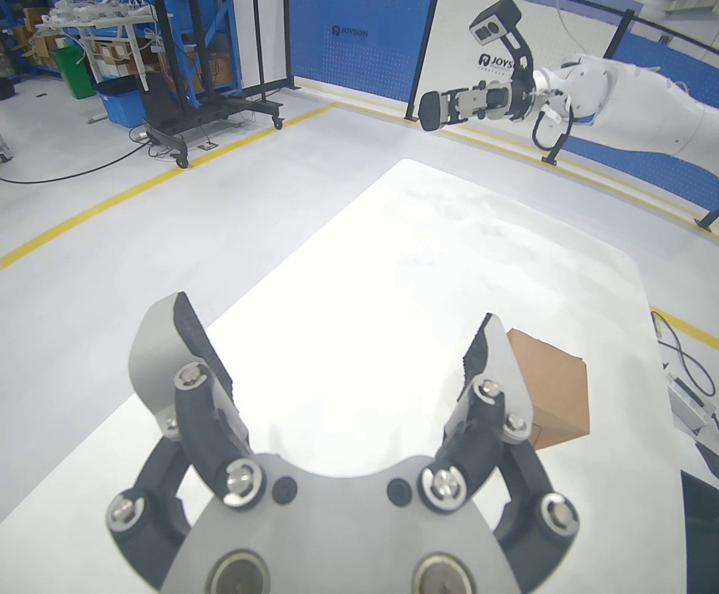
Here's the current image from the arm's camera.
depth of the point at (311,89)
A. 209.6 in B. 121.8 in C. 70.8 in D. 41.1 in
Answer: B
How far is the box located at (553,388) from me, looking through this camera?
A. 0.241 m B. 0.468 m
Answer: A
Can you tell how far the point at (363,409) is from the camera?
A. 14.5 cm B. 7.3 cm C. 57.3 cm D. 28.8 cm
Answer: D
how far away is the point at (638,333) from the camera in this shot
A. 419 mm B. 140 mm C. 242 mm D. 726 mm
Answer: A
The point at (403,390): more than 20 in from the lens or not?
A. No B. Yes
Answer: A
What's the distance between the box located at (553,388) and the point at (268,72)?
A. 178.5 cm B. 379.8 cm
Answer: B
